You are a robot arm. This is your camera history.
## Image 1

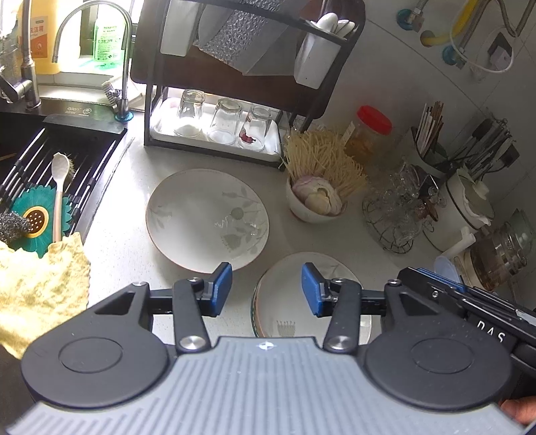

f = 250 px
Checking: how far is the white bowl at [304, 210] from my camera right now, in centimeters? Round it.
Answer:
40cm
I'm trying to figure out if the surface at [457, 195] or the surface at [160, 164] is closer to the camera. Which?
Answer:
the surface at [160, 164]
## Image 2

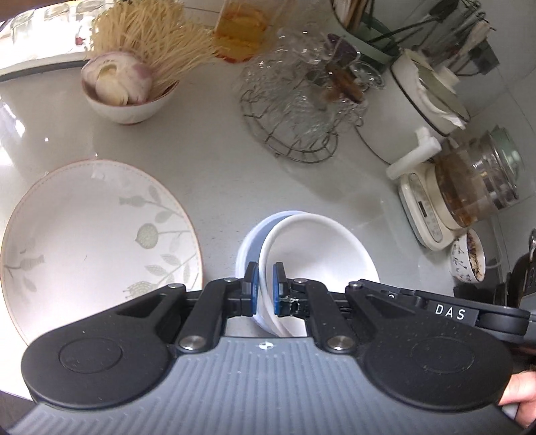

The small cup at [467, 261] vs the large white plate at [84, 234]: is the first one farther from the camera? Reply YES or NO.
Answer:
YES
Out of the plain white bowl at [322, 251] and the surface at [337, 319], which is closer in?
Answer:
the surface at [337, 319]
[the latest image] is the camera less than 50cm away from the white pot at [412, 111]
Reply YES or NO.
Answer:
YES
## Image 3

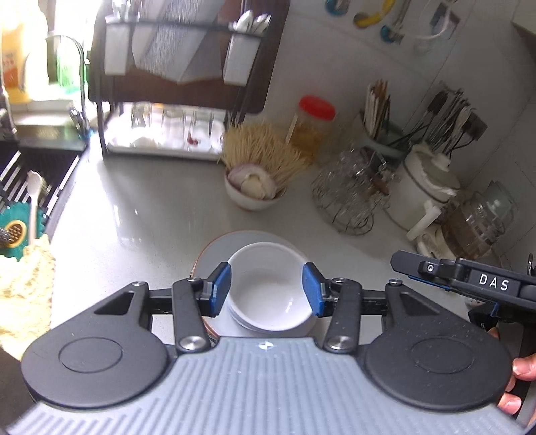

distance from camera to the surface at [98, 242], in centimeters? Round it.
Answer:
34cm
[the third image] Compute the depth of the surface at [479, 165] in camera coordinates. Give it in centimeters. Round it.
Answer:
87cm
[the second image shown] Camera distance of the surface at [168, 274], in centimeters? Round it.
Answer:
20cm
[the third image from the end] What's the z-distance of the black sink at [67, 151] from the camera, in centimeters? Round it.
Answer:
42cm
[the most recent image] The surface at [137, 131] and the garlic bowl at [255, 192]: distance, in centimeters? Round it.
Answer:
32cm
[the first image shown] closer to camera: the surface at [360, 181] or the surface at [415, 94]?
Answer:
the surface at [360, 181]
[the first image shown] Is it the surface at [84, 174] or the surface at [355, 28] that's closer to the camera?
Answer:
the surface at [355, 28]
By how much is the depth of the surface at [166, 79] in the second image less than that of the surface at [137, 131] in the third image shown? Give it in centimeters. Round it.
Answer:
28cm
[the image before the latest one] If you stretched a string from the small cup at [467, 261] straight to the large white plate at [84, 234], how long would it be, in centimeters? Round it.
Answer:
61cm
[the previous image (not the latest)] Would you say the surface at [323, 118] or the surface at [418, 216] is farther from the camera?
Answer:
the surface at [418, 216]
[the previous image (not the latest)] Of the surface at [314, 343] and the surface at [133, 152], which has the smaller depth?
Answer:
the surface at [314, 343]
